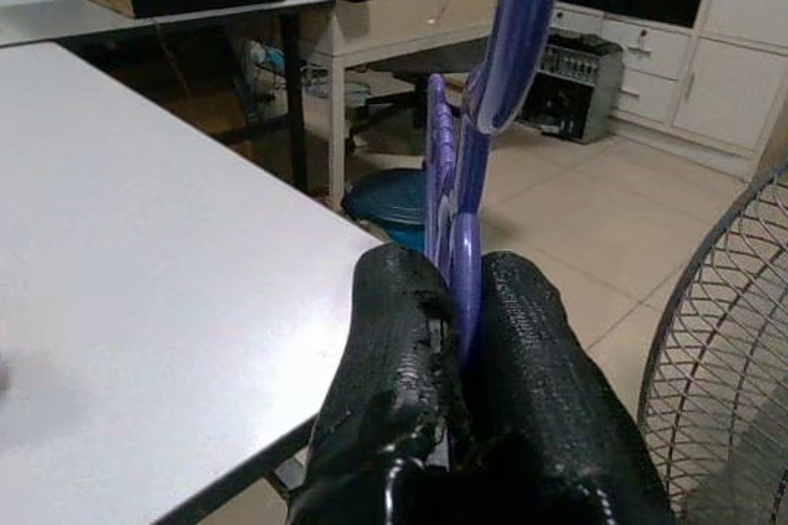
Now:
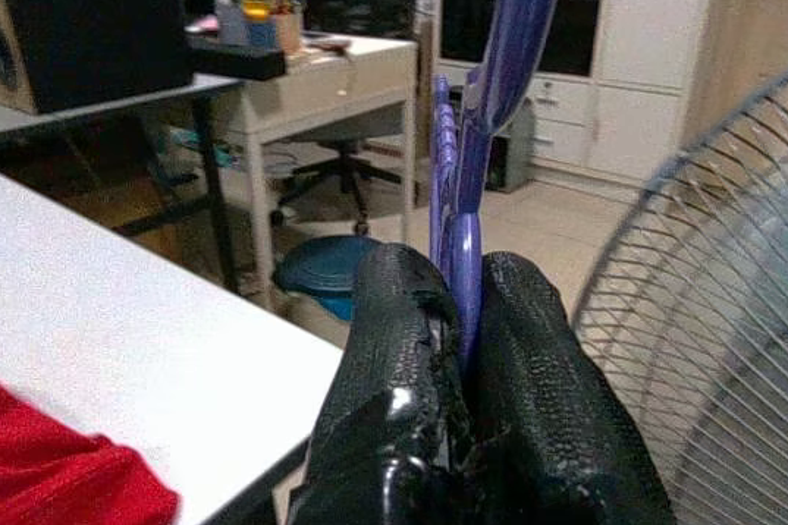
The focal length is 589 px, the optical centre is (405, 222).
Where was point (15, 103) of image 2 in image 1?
[114, 5]
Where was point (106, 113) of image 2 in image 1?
[199, 23]
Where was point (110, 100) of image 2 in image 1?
[204, 10]
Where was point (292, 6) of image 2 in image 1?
out of view
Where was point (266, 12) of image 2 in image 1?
out of view
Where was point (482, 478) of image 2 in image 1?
on the gripper
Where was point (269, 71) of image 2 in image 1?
out of view
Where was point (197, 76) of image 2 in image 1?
out of view
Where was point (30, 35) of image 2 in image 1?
out of view
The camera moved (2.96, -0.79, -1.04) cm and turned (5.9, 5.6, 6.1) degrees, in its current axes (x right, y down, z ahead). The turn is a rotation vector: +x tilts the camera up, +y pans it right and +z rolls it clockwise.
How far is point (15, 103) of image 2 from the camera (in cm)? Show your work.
Same point in image 1: (114, 5)
Lens distortion: small
With the camera's turn undone = (114, 5) rotated by (-5.9, -5.6, -6.1) degrees = (30, 97)
Shift in x = 30 - 15 = 15 px
Pixels from centre = 30 - 405 = -375 px
Depth = (focal length × move right - pixels from centre × move ahead) / shift = (589 × 2.96 - (-375) × (-1.04)) / 15 = (1743.44 - 390) / 15 = 1353.44 / 15 = 90.2 cm
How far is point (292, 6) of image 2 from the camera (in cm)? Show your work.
Same point in image 1: out of view, so can't triangulate
Estimated depth ≈ 116.9 cm
